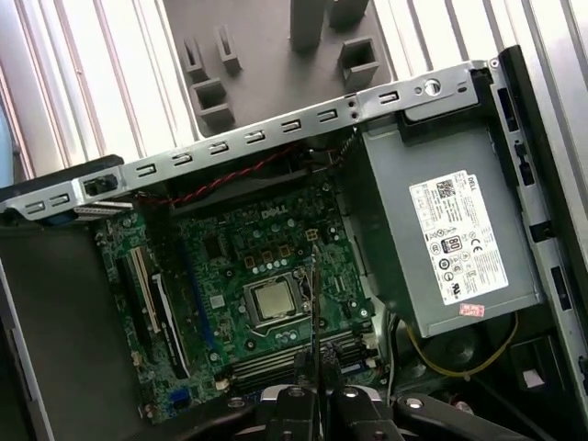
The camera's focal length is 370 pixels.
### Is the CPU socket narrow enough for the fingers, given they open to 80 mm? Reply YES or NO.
YES

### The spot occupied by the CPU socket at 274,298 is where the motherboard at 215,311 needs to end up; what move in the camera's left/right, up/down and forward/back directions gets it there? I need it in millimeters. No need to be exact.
60 mm to the right / 15 mm up / 6 mm back

